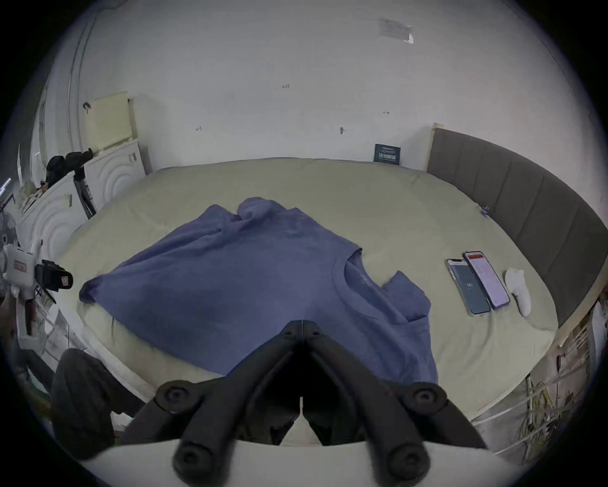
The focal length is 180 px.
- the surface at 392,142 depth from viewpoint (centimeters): 93.1
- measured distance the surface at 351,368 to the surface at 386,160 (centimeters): 123.0
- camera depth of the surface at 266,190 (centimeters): 57.8
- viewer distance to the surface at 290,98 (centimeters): 83.6
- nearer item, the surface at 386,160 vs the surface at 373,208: surface at 373,208
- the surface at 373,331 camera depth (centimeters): 20.5
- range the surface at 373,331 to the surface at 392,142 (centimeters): 114.6
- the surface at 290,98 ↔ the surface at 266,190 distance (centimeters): 72.5
